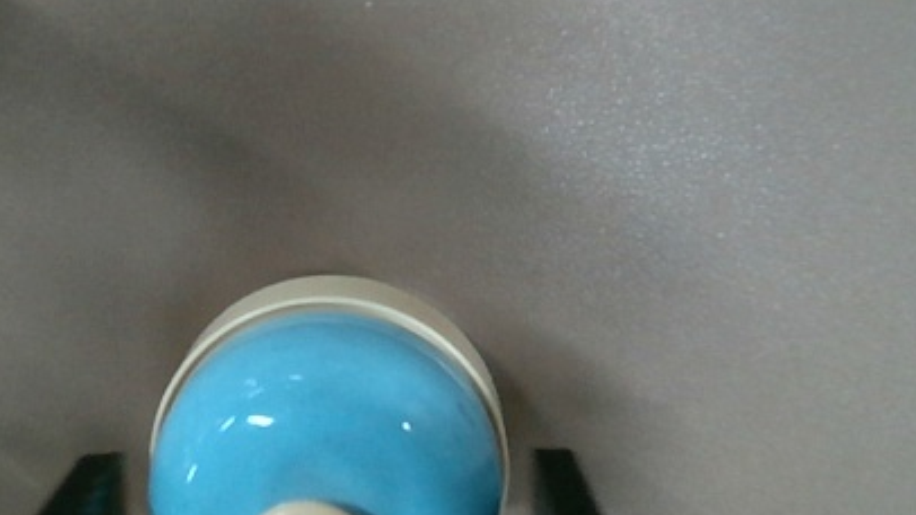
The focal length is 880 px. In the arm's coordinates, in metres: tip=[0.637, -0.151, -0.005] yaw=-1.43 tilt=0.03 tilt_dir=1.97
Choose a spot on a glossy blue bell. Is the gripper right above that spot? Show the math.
Glossy blue bell: at (330, 489)
Spot straight below the gripper: (326, 482)
Error right in the image: about 0.005 m
Error up in the image: about 0.018 m
Image right, in the arm's axes = (cos(yaw), sin(yaw)) = (cos(-1.43), sin(-1.43)) = (0.140, -0.990)
Image up, in the arm's axes = (-sin(yaw), cos(yaw)) = (0.990, 0.140)
Move = error right * image right + error up * image up = 0.005 * (0.140, -0.990) + 0.018 * (0.990, 0.140) = (0.019, -0.002) m
Goal = tip + move = (0.637, -0.151) + (0.019, -0.002) = (0.656, -0.153) m
Distance to move = sqrt(0.019^2 + (-0.002)^2) = 0.019 m
Lined up (within 0.02 m)? 0.019 < 0.02, so yes
